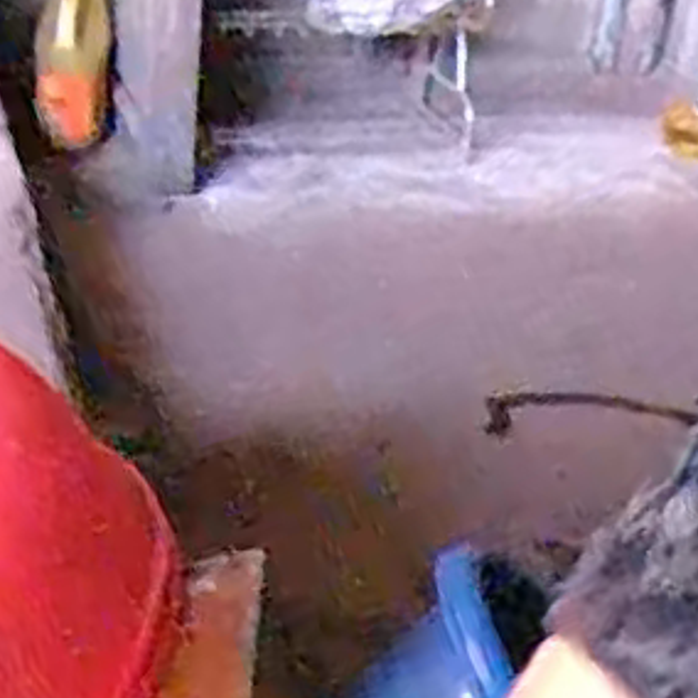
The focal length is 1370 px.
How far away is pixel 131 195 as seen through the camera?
1745mm

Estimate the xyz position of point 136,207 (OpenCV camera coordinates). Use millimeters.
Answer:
(-272, -181, 1741)

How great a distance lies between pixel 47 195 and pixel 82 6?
306 millimetres

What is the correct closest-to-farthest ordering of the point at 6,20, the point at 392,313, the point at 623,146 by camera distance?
the point at 6,20, the point at 392,313, the point at 623,146

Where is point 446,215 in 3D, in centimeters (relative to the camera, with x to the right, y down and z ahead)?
(14.0, -19.5, 203.1)

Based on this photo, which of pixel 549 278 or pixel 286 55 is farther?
pixel 549 278

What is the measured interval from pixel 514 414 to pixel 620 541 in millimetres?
1176

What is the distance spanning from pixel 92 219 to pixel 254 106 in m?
0.30

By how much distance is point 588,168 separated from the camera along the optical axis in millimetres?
2218

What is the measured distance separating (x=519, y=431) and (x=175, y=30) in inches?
27.68

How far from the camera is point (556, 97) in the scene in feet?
7.04

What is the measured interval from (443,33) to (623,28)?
0.35 m

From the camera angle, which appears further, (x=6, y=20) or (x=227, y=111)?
(x=227, y=111)

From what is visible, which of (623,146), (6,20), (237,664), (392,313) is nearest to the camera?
(237,664)

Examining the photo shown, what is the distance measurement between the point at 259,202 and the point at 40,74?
0.34 m

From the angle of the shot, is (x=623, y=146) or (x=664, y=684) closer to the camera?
(x=664, y=684)

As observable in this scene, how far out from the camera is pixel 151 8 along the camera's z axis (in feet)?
5.67

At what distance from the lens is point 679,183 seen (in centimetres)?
205.9

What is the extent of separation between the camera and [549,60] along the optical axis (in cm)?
211.1

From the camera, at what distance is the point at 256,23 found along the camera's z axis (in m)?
1.75

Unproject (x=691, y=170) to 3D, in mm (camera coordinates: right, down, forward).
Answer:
(498, -260, 2070)

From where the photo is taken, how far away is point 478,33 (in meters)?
2.00

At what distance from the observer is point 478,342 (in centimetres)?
203.1
